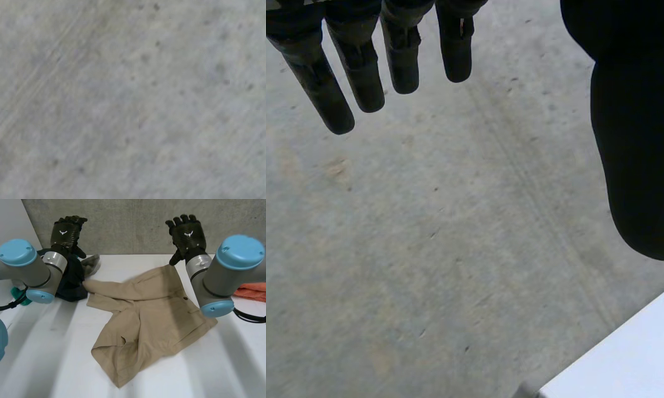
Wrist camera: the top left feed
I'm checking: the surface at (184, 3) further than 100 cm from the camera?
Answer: No
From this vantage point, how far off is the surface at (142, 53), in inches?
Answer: 21.8 in from the camera.
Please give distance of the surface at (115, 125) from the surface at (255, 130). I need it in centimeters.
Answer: roughly 18.8 cm
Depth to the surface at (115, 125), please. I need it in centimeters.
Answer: 54.3 cm or so.
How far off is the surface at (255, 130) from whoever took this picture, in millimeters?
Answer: The depth is 531 mm.
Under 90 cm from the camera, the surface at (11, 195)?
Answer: Yes
